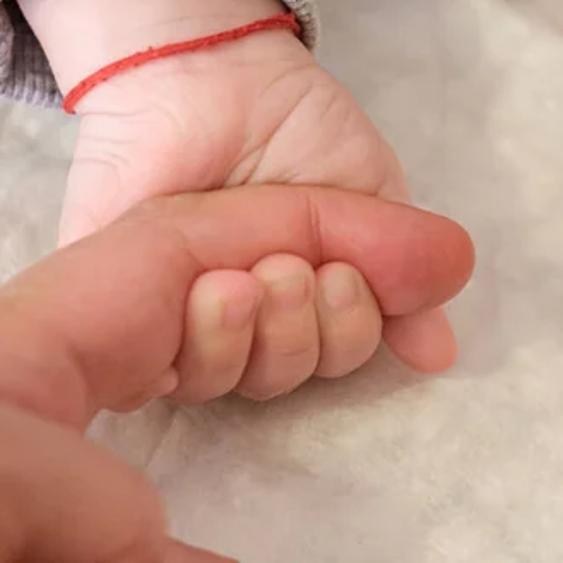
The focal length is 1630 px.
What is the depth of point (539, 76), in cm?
29.2
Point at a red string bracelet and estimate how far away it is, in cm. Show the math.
Location: (175, 50)
Opposite edges: (64, 98), (293, 14)
Span in pixels = sqrt((293 - 64)**2 + (98 - 14)**2) = 244 px
True span ~ 3.9 cm
Depth = focal length * true span / span in pixels = 1630 * 3.9 / 244 = 26.1 cm
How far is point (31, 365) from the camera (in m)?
0.205
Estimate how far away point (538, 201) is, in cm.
27.2
